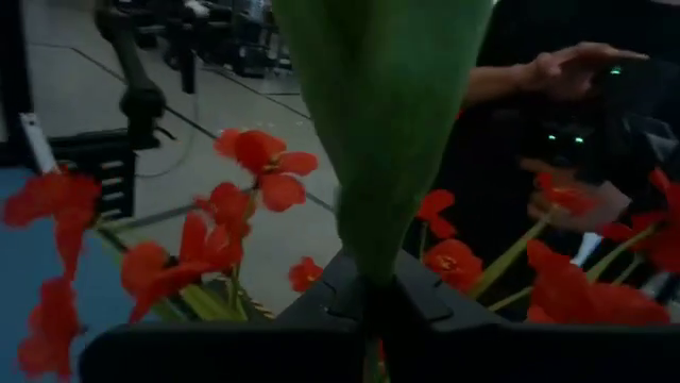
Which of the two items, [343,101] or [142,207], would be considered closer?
[343,101]

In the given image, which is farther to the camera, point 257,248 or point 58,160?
point 257,248

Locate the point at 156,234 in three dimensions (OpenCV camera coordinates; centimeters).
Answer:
(-97.8, 21.0, 180.3)

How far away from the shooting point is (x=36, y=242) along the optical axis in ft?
1.710

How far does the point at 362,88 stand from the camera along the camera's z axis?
0.209ft

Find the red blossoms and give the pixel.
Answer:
(260, 160)

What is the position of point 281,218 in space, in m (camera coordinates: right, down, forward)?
(-0.394, 0.154, 2.220)

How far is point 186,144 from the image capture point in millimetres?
2752

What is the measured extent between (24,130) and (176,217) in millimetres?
1391

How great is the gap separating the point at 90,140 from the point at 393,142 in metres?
0.931

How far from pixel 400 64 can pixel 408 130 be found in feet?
0.039

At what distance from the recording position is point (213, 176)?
2.454 m

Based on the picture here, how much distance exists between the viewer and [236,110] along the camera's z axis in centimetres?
375.0

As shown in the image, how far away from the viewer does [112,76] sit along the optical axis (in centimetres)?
347.8

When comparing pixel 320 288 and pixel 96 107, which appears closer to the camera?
pixel 320 288

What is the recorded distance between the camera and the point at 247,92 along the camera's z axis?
14.577 feet

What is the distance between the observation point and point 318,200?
2575 millimetres

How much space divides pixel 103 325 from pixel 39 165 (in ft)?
1.292
